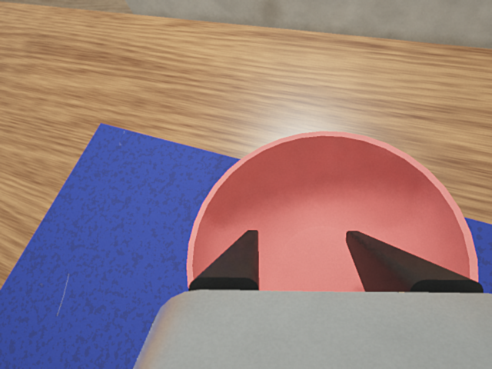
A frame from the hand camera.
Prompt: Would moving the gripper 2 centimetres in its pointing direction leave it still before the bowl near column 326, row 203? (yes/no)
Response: yes

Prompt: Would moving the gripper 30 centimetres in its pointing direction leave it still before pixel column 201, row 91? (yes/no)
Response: no

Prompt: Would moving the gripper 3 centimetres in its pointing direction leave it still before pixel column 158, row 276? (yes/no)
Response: yes

